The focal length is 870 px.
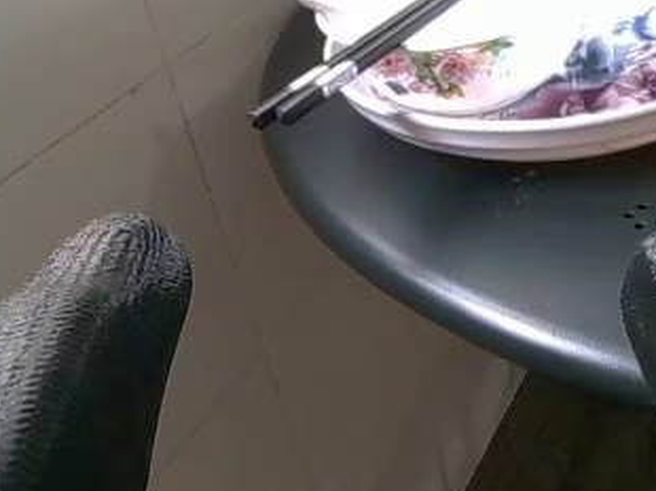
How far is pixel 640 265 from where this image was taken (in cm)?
10.2

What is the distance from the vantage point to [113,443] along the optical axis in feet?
0.257

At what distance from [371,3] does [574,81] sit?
103 mm

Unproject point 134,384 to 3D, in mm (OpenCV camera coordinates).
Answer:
(-18, 13, 84)

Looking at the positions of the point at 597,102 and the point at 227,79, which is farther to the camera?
the point at 227,79

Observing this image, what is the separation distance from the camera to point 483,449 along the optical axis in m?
1.061

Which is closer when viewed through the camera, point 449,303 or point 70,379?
point 70,379

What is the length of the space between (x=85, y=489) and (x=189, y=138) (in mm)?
477

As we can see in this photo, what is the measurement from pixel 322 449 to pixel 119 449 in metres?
0.694

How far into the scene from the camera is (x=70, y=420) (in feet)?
0.227

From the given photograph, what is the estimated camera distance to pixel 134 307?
0.083 m

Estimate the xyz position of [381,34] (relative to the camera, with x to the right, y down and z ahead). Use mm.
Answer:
(22, -85, 341)

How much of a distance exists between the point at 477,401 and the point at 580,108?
27.45 inches

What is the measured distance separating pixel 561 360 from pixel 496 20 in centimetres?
16.5

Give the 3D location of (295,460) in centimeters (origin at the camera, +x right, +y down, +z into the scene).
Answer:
(-2.6, 17.4, 72.4)

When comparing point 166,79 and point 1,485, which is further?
point 166,79

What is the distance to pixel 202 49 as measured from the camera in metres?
0.531

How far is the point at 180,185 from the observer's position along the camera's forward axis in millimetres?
537

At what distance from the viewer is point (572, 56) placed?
40.6 centimetres

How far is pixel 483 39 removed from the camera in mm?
337

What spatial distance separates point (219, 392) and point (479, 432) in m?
0.515

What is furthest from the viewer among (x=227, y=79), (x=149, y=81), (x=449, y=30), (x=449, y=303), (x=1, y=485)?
(x=227, y=79)

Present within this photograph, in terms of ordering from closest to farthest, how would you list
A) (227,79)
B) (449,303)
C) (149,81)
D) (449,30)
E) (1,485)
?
(1,485), (449,303), (449,30), (149,81), (227,79)
